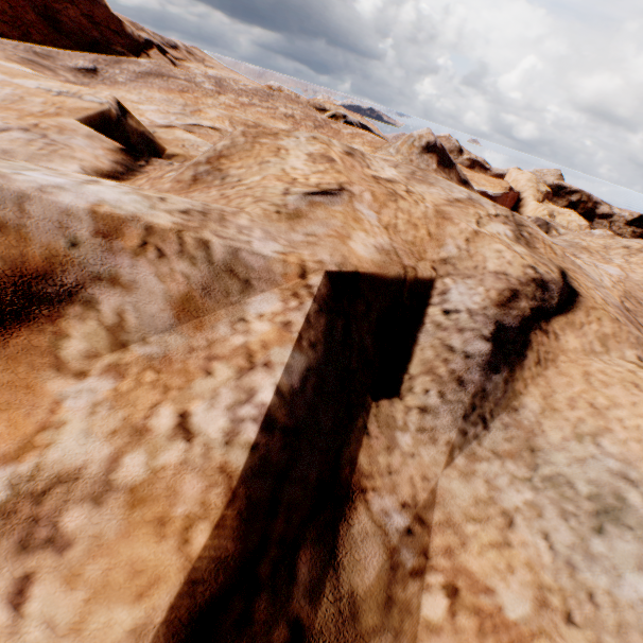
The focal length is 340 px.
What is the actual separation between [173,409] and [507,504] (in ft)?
12.5

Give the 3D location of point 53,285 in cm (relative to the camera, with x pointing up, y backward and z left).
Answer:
(32, -303, 236)

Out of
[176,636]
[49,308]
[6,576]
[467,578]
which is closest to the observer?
[176,636]

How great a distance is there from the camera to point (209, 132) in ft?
51.1

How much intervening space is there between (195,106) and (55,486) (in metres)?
20.1

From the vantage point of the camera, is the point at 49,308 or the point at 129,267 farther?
the point at 129,267

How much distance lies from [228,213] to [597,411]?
546 cm

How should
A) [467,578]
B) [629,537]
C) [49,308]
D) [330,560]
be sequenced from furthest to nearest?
[629,537], [467,578], [49,308], [330,560]

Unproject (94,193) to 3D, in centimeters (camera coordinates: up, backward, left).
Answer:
(134, -357, 237)

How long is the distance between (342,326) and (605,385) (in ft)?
12.5

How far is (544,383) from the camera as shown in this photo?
4.85 m

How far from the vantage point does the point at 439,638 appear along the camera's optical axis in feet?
9.58

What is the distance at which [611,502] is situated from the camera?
3.76 meters

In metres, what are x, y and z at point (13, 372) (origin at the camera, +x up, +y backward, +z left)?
(-0.39, -2.65, 2.37)

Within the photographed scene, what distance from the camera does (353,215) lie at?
5259mm

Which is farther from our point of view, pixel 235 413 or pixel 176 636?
pixel 235 413

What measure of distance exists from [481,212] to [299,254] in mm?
4696

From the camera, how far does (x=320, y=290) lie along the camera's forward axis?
3828mm

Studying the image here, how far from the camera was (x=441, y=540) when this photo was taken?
3.48 metres

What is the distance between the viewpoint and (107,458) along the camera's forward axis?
238cm

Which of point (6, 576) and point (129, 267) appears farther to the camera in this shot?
point (129, 267)

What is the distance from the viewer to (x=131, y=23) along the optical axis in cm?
3237

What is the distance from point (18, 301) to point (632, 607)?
20.0 ft
